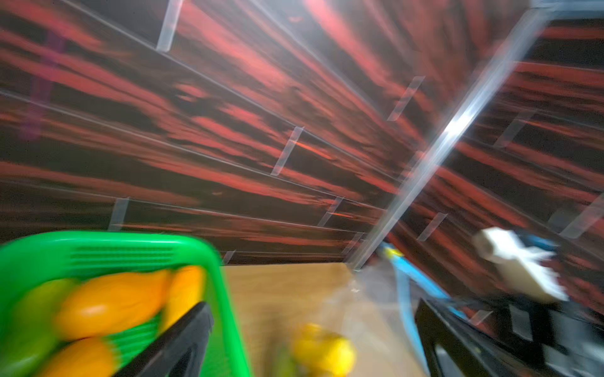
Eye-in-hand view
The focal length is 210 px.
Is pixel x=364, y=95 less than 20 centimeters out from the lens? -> nope
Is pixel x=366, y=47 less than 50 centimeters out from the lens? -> yep
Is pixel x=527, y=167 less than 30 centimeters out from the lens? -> nope
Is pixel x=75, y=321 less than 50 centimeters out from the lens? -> yep
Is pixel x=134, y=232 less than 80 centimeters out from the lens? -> yep
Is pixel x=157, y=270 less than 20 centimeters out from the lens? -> nope
